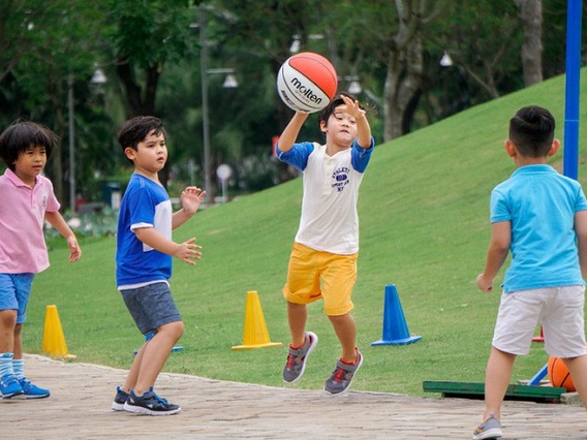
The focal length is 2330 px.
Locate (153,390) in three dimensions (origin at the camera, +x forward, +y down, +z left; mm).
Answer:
(14731, 1080, 884)

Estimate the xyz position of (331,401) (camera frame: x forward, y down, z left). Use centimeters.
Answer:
(1468, 114, -24)

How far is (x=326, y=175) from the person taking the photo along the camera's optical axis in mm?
15175

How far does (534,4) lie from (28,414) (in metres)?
45.5

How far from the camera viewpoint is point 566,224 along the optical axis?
11.7m

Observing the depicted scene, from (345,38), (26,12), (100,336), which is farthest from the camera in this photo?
(345,38)

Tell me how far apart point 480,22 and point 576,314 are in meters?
64.5

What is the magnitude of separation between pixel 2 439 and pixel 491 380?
273 centimetres

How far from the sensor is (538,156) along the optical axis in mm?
11965

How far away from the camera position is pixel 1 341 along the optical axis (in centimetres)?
1561

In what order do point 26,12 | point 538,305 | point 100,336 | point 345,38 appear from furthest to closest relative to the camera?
1. point 345,38
2. point 26,12
3. point 100,336
4. point 538,305

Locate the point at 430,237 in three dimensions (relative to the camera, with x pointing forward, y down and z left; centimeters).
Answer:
(3451, 25, -203)

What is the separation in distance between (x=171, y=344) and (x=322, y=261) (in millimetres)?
1474

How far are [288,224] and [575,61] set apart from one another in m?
27.6

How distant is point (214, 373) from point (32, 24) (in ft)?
148

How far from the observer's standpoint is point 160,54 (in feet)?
230

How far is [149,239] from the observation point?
13726 millimetres

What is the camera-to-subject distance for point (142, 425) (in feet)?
43.5

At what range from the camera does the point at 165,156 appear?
14580 millimetres

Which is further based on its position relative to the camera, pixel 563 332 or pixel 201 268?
pixel 201 268

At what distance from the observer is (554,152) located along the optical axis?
12.1 m

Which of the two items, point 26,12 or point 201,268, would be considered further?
point 26,12
